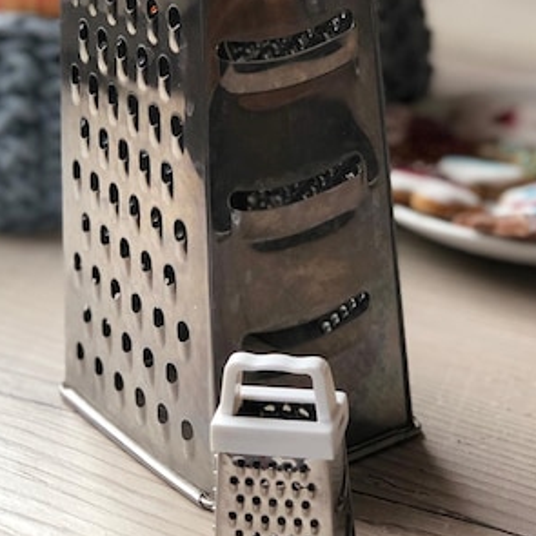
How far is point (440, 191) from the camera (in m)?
0.797
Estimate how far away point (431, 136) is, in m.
0.890
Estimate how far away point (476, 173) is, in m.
0.849
